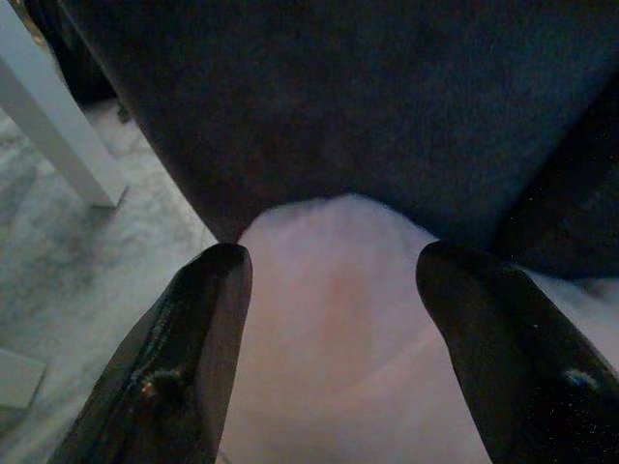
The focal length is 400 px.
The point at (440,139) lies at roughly 18.0 centimetres from the camera.
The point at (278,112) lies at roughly 17.9 centimetres from the camera.
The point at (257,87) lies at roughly 16.8 centimetres from the camera.
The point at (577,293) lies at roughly 20.7 centimetres from the camera.
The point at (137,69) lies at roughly 17.2 centimetres from the camera.
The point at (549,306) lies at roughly 6.7 centimetres from the camera.
